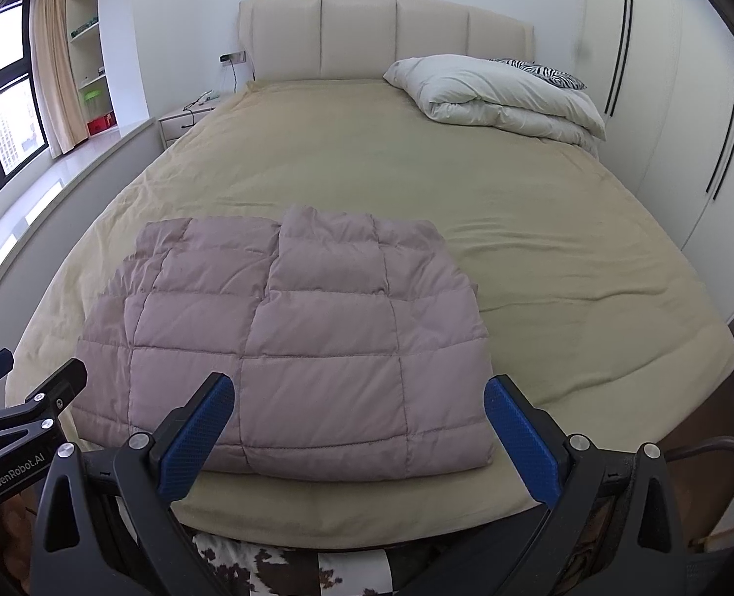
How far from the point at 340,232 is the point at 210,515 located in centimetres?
31.4

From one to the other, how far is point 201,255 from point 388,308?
21.5cm

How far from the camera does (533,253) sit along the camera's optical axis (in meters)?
0.45

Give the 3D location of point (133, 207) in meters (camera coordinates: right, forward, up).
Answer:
(-0.507, 0.506, 0.197)

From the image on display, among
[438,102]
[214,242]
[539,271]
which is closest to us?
[214,242]

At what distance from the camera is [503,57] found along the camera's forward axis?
1162 mm

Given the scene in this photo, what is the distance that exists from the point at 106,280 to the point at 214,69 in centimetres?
176.8

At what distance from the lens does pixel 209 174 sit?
22.96 inches

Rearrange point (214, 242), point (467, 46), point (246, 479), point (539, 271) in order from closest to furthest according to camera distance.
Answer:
point (246, 479), point (214, 242), point (539, 271), point (467, 46)

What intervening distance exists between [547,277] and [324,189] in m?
0.41

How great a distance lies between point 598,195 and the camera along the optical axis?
63.3 cm

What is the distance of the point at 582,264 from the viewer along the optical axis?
0.44 metres

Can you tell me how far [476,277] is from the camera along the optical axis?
40.4 cm

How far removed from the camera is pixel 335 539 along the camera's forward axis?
198 mm

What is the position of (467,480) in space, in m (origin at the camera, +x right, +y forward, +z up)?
(0.089, 0.226, -0.160)

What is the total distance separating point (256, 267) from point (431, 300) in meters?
0.18

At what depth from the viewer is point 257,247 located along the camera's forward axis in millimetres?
313

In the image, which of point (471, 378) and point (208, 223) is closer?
point (471, 378)

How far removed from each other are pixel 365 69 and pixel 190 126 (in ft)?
3.28

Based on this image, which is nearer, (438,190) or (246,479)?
(246,479)

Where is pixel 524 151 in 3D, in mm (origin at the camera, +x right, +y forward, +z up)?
(472, 756, 435)

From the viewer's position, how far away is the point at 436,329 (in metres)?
0.27

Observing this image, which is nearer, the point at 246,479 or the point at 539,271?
the point at 246,479
